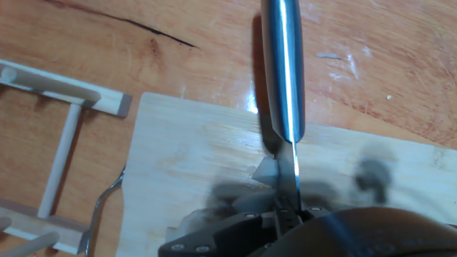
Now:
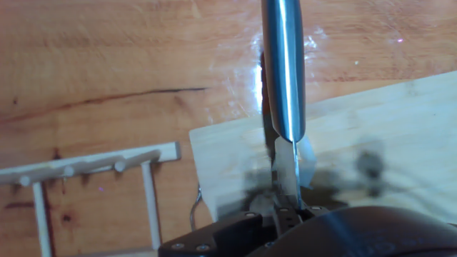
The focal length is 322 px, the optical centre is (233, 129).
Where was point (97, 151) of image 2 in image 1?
[27, 64]
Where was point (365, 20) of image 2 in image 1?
[421, 51]
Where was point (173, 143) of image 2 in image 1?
[121, 94]
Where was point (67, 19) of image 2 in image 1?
out of view
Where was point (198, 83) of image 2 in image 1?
[188, 36]
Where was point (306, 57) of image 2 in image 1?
[332, 64]
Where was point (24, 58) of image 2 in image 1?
out of view
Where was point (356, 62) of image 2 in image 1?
[389, 96]
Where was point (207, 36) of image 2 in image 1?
out of view
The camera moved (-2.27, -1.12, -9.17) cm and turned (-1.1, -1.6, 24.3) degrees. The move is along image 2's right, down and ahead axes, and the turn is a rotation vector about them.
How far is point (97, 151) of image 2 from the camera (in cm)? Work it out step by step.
Same point in image 1: (27, 64)
Lens distortion: small
Corrected for the turn = (27, 64) rotated by (1.1, 1.6, -24.3) degrees = (29, 146)
Disparity in x = 29 − 97 = -68 px
Pixels from centre = 29 − 233 = -204 px
Depth = (focal length × move right − pixels from centre × move ahead) ÷ disparity = (322 × (-2.27) − (-204) × (-9.17)) ÷ (-68) = (-730.94 − 1870.68) ÷ (-68) = -2601.62 ÷ (-68) = 38.3 cm
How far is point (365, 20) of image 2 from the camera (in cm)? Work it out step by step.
Same point in image 1: (421, 51)
Lens distortion: small
Corrected for the turn = (421, 51) rotated by (1.1, 1.6, -24.3) degrees = (383, -31)
Disparity in y = -31 − 20 = -51 px
Pixels from centre = -31 − 129 = -160 px
Depth = (focal length × move down − pixels from centre × move ahead) ÷ disparity = (322 × (-1.12) − (-160) × (-9.17)) ÷ (-51) = (-360.64 − 1467.2) ÷ (-51) = -1827.84 ÷ (-51) = 35.8 cm
